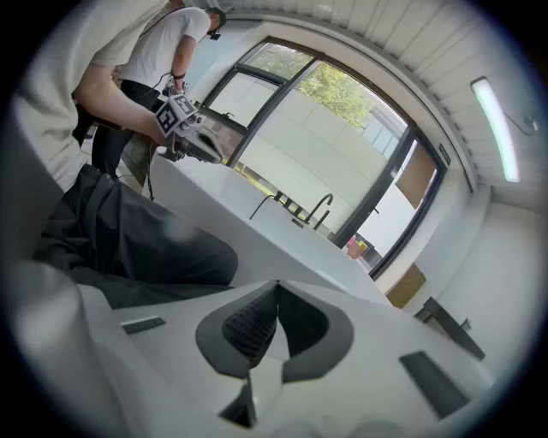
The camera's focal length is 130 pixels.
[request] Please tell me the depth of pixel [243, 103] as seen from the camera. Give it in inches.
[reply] Estimated at 52.7 in.
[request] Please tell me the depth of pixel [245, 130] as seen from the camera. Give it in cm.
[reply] Somewhere near 137.1 cm.
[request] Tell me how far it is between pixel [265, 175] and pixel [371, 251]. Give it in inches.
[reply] It's about 68.0 in.
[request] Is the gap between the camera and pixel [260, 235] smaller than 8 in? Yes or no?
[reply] No.
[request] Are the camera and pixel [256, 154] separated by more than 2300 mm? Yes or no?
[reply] No.
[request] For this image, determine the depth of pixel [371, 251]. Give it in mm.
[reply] 1496 mm.
